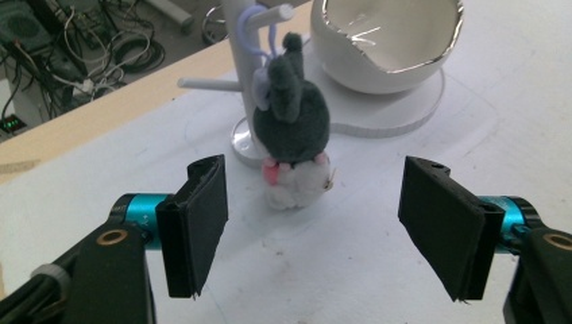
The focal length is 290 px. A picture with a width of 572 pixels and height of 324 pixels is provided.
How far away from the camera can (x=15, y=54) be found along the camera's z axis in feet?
3.607

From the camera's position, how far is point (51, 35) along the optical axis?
1.108 metres

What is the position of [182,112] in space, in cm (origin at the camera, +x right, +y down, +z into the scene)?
(-11.2, -5.4, 31.8)

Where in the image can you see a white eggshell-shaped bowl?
(385, 41)

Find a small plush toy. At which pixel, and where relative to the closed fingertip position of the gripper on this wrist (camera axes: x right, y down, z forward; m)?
(293, 124), offset (-0.005, -0.032, 0.076)

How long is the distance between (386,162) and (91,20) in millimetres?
1479

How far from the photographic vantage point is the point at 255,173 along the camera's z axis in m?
0.277

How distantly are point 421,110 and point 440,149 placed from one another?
1.70 inches

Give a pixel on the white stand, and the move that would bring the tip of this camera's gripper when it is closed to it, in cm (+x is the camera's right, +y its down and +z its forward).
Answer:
[236, 41], offset (-4.0, -8.2, 6.6)

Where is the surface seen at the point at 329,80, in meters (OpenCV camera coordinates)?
(0.047, -0.089, 0.318)

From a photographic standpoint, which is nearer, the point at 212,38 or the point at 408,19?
the point at 408,19

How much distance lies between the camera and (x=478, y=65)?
343 millimetres

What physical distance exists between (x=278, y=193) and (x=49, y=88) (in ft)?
4.467

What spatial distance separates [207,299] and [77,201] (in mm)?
155

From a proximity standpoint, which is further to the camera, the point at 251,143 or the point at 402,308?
the point at 251,143

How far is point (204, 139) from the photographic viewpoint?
29.8cm

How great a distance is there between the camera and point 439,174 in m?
0.090

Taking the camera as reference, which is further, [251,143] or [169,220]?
[251,143]

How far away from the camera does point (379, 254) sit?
0.771ft

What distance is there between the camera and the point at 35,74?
3.745 feet
